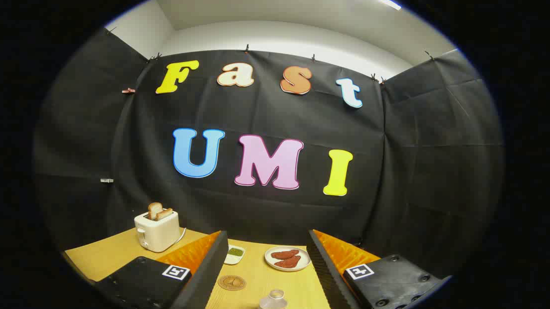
Q1. Estimate the camera's range to the small dish at [235, 253].
A1. 20.8 inches

Q2. Along the viewing direction, how far away is the toaster at [157, 230]?
A2. 16.9 inches

Q3. Give me the direct distance from the point at [181, 205] to the coaster at [232, 282].
A3. 24.5 inches

